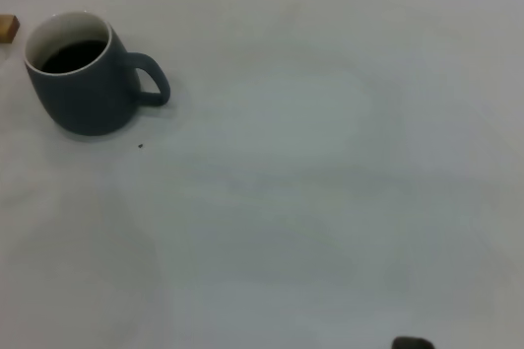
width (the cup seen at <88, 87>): 9 cm
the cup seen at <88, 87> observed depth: 55 cm
